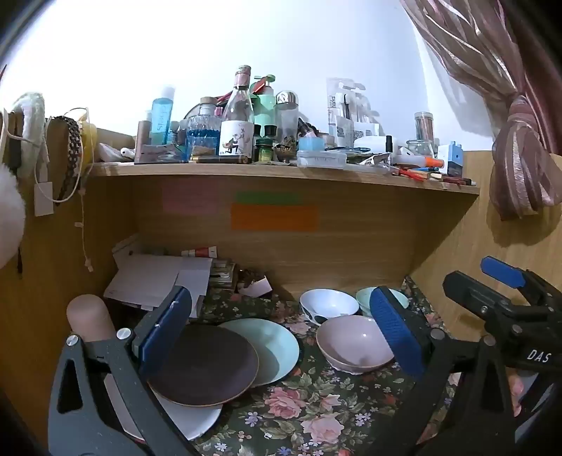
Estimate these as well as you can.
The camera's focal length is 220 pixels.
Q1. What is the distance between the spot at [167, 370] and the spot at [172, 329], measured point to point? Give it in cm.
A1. 32.5 cm

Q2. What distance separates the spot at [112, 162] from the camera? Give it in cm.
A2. 25.1 cm

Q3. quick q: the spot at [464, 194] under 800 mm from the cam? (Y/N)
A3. Y

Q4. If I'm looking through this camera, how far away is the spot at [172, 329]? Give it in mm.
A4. 77 mm

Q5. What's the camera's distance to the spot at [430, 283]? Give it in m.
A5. 0.466 m

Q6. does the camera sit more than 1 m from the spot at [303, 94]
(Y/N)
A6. N

